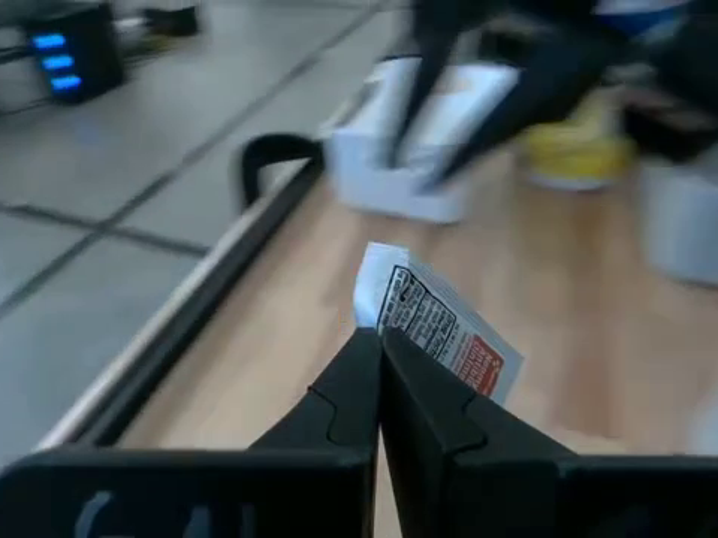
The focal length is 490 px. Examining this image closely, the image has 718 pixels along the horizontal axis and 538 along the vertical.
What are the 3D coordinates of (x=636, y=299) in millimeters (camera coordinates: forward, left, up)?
(369, -208, -23)

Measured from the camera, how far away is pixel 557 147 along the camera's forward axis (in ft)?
1.539

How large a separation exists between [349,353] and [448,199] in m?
0.358

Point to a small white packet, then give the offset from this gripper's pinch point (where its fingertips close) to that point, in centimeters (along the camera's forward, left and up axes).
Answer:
[436,320], offset (1.2, -1.3, 0.7)

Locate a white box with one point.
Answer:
[421, 127]

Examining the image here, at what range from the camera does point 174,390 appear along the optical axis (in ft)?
1.026

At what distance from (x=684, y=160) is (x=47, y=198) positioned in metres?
2.610

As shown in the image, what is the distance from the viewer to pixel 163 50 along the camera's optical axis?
12.739 feet

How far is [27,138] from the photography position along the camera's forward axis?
274.5cm

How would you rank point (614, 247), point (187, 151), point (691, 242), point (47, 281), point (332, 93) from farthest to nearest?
point (332, 93) > point (187, 151) > point (47, 281) > point (614, 247) > point (691, 242)

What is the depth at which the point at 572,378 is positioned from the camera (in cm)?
31.5

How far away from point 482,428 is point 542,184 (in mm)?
478

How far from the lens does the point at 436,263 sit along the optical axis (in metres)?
0.407

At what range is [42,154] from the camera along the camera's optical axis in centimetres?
258.0

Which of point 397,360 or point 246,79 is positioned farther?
point 246,79

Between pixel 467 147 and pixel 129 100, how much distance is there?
348.0cm

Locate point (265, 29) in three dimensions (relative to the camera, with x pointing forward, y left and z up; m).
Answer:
(4.235, 0.828, 2.114)

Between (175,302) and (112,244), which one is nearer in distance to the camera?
(175,302)

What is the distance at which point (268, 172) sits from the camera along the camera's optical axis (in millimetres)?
513
